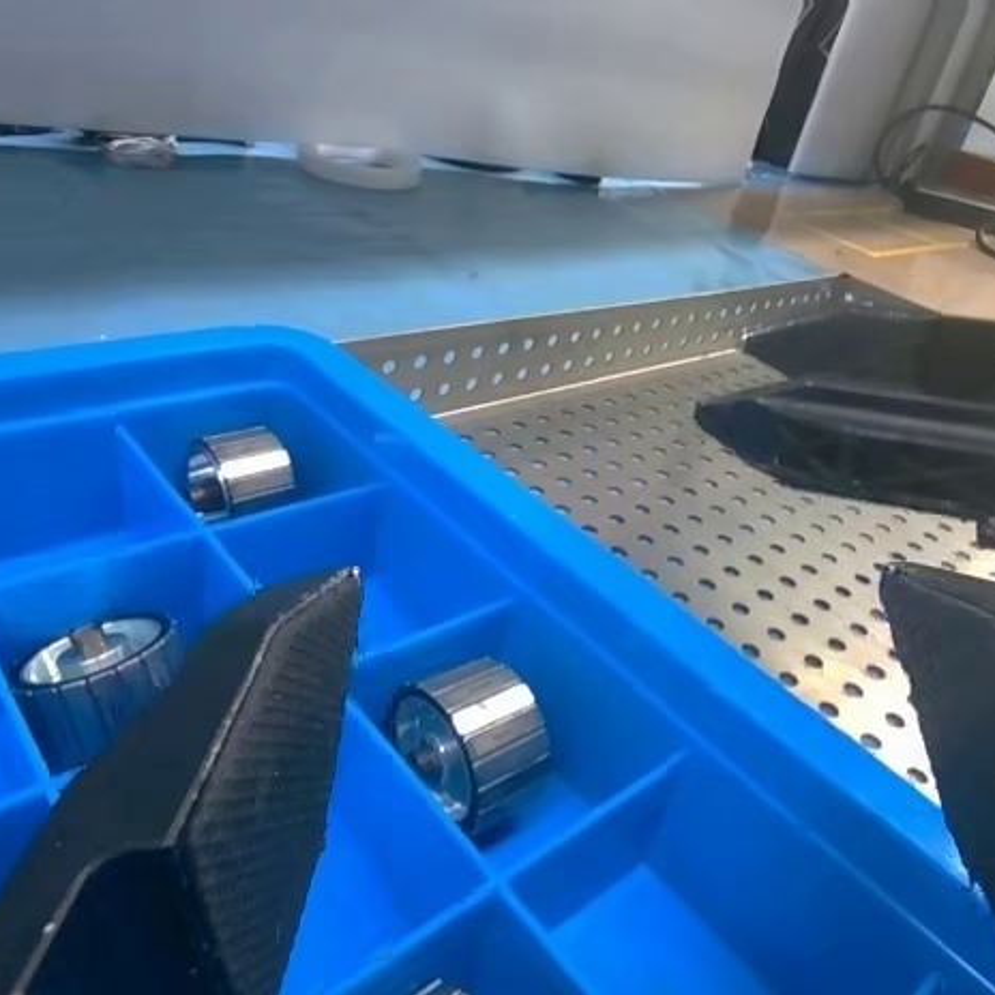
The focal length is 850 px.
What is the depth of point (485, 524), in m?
0.209
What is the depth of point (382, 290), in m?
0.464
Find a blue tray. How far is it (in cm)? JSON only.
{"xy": [704, 873], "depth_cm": 17.5}
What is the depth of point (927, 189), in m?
0.993
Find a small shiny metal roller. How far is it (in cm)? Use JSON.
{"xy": [236, 470], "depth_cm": 23.4}
